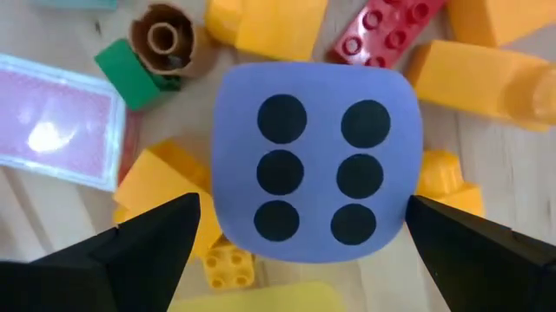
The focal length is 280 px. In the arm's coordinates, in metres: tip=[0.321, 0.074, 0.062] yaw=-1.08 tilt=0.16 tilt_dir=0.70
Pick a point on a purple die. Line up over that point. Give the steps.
Purple die: at (314, 160)
Going straight down, the gripper lands at: (306, 205)
Gap right in the picture ≈ 0.002 m
Gap up in the picture ≈ 0.018 m
Picture right, in the arm's axes = (cos(yaw), sin(yaw)) = (cos(-1.08), sin(-1.08)) = (0.471, -0.882)
Picture up, in the arm's axes = (-sin(yaw), cos(yaw)) = (0.882, 0.471)
Move = gap right · picture right + gap up · picture up = 0.002 · (0.471, -0.882) + 0.018 · (0.882, 0.471) = (0.017, 0.007) m
New position = tip + move = (0.321, 0.074) + (0.017, 0.007) = (0.338, 0.081) m
Distance to move = √(0.017² + 0.007²) = 0.018 m
Lined up before moving (within 0.02 m)? 0.018 < 0.02, so yes
